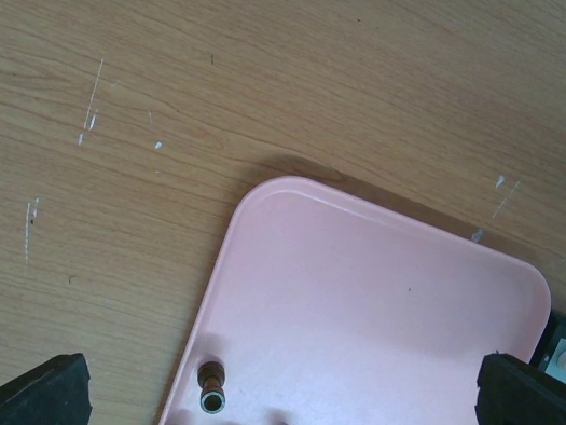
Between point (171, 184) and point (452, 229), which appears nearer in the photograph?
point (171, 184)

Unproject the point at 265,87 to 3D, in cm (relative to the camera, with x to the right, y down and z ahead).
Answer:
(-1.0, -6.9, 23.8)

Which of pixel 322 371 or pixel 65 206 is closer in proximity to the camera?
pixel 65 206

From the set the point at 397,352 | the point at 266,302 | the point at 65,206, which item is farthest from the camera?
the point at 397,352

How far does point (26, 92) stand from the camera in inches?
8.53

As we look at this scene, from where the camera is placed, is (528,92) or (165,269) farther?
(528,92)

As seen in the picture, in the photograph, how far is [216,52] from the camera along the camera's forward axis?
23.1cm

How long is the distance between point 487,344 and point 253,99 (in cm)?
22.4

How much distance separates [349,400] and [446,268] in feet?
0.352

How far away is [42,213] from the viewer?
0.739 feet

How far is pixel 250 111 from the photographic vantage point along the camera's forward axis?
238 mm

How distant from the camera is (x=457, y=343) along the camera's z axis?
0.280 metres

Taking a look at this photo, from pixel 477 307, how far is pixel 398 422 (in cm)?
9.4

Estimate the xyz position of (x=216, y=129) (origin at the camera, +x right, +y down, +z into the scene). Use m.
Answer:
(-0.037, -0.046, 0.236)

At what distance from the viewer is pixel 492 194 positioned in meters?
0.272

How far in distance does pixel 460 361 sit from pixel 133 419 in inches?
8.52

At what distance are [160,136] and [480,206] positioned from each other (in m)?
0.202

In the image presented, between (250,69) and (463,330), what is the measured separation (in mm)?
215

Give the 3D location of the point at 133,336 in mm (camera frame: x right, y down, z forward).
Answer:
(-88, 72, 243)

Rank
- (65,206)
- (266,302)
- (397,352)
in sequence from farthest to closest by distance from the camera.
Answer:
(397,352)
(266,302)
(65,206)

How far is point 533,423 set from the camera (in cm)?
7.3

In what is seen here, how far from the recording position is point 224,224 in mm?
244

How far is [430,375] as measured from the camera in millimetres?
280
